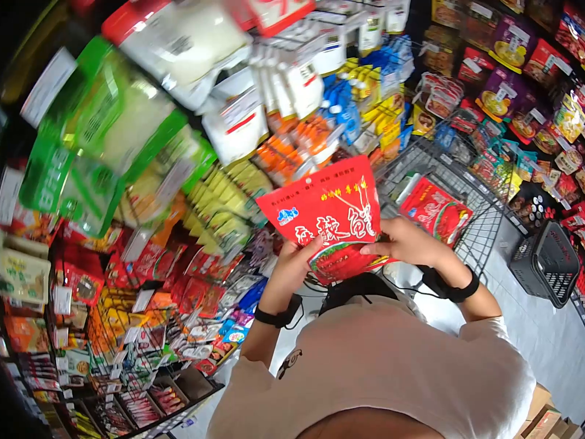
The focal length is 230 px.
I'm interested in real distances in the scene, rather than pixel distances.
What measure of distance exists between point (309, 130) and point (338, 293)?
508 mm

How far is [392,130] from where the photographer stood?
1.022 meters

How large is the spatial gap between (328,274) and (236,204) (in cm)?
43.6

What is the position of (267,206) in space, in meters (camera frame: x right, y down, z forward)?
(-0.039, -0.020, 0.351)

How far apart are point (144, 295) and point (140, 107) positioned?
0.432 m

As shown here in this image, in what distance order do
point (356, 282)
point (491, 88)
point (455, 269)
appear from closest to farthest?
point (455, 269)
point (356, 282)
point (491, 88)

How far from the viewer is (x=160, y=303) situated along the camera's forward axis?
2.682 ft

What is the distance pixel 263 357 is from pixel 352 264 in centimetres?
26.1

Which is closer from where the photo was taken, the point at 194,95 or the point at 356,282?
the point at 194,95

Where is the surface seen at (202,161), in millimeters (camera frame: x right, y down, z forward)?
(-256, -162, 588)

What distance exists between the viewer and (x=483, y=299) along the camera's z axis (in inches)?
9.85

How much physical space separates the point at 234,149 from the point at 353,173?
1.297ft

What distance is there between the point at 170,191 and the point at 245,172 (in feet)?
1.201

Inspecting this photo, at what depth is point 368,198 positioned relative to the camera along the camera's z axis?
0.315 m

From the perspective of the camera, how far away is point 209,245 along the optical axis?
0.702 metres

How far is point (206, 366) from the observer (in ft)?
4.249

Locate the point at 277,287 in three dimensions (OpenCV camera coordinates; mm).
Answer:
(-27, 117, 377)

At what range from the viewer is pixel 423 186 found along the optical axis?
708 mm

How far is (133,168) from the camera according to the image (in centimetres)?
30.0

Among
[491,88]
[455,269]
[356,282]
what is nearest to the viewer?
[455,269]

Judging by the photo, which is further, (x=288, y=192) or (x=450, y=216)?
(x=450, y=216)

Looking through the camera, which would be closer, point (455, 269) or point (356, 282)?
point (455, 269)

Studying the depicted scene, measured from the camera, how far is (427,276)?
0.345 metres
